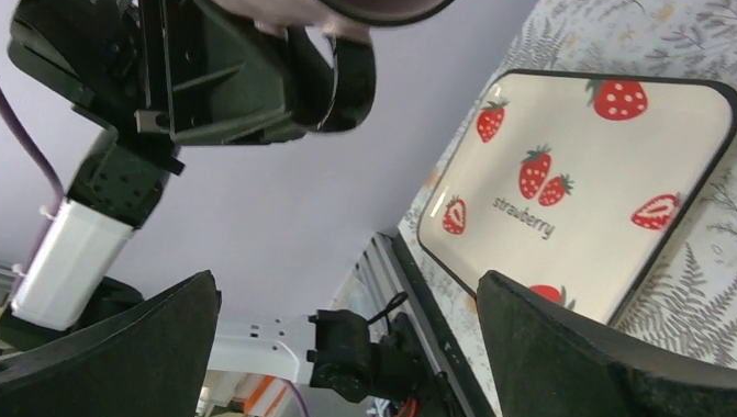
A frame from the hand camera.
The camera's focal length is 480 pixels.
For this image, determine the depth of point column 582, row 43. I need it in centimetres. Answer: 55.4 centimetres, roughly.
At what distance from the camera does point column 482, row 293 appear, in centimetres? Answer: 14.2 centimetres or so.
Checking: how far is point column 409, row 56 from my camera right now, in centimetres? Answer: The depth is 72.3 centimetres.
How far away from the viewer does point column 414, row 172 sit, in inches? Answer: It's 32.0 inches away.
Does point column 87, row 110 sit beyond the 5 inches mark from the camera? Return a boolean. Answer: True
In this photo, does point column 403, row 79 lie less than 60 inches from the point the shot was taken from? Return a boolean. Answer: True
